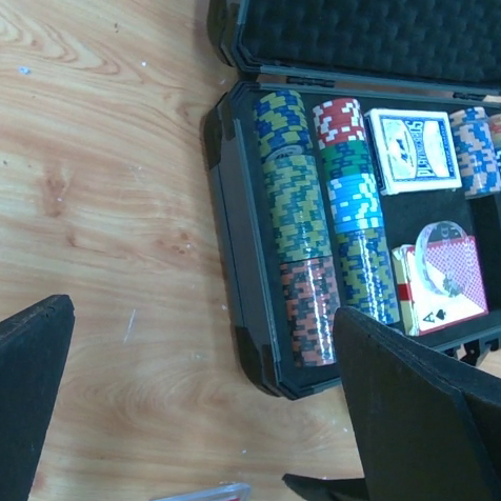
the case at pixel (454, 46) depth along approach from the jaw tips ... 0.317 m
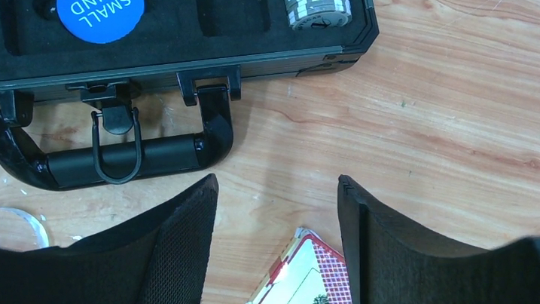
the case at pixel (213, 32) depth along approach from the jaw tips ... 0.101 m
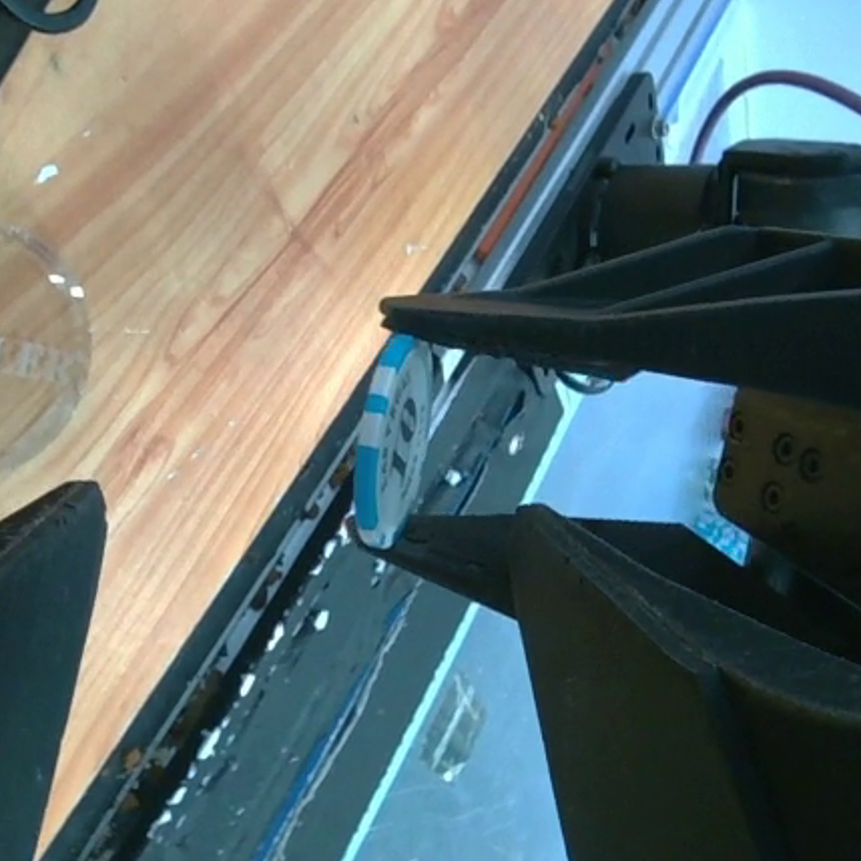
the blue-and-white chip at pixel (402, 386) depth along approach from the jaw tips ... 0.016 m
